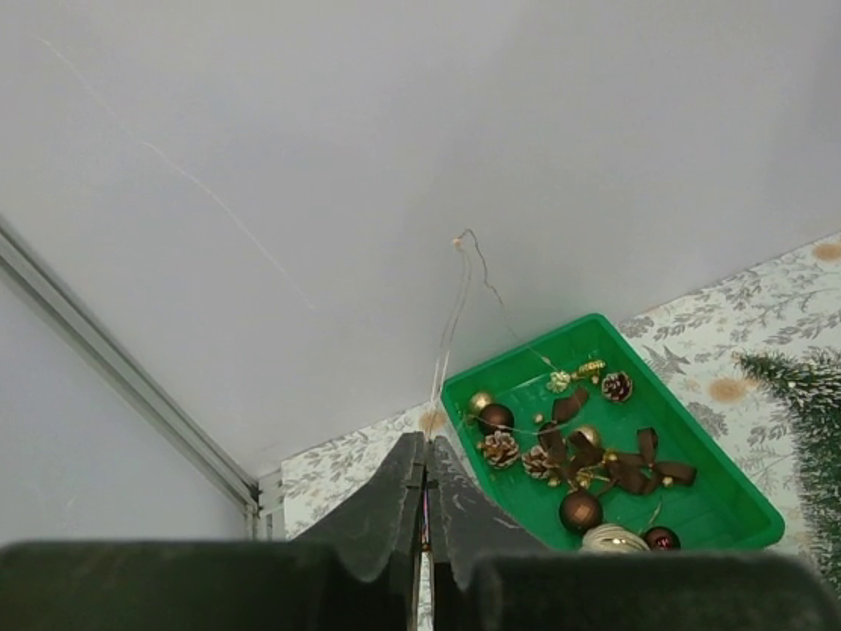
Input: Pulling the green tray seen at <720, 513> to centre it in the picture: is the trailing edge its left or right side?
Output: Right.
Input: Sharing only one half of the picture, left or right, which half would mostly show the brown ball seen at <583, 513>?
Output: Right.
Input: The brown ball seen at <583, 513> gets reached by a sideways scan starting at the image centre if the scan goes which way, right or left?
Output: Right.
